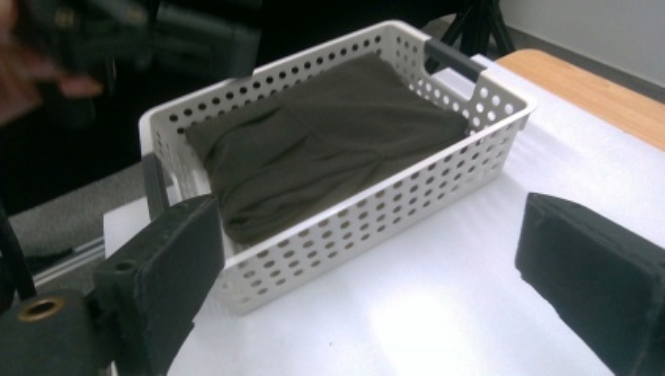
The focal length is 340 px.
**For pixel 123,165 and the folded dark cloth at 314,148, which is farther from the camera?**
pixel 123,165

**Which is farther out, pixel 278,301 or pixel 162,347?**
pixel 278,301

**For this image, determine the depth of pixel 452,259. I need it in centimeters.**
27.6

